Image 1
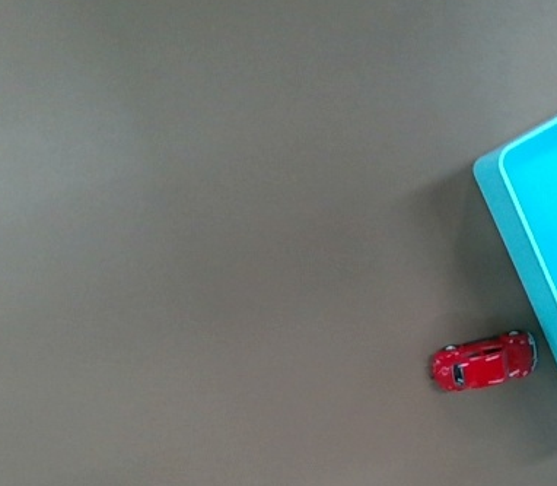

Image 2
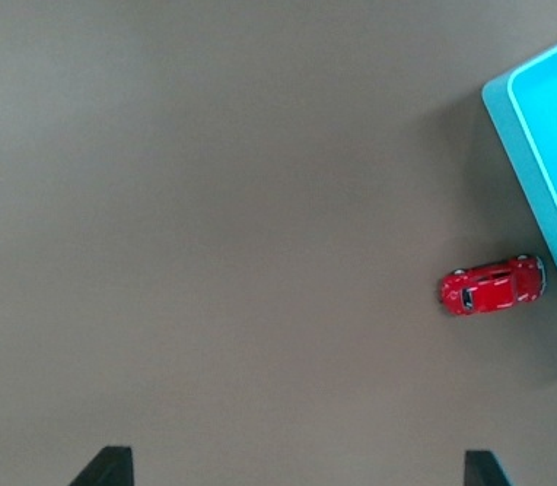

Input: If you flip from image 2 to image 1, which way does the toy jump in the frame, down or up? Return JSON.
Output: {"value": "down"}
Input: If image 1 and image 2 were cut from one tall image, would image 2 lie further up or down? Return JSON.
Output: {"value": "down"}
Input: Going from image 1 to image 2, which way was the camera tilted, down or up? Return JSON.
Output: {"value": "down"}
